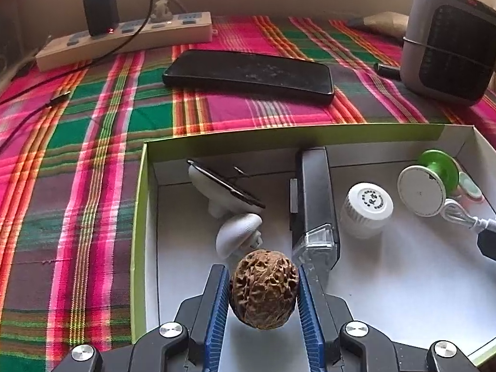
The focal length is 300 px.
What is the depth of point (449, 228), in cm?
16.5
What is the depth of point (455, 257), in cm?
15.1
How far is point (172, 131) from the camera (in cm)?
21.0
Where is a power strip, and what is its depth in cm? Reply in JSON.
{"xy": [125, 32], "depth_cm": 31.2}
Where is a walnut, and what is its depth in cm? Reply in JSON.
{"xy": [263, 289], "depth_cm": 10.6}
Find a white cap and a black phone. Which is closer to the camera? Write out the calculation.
White cap: at (366, 202), depth ≈ 15.0 cm
Black phone: at (250, 74), depth ≈ 25.7 cm
Comparison: 15.0 < 25.7
Closer to the camera: white cap
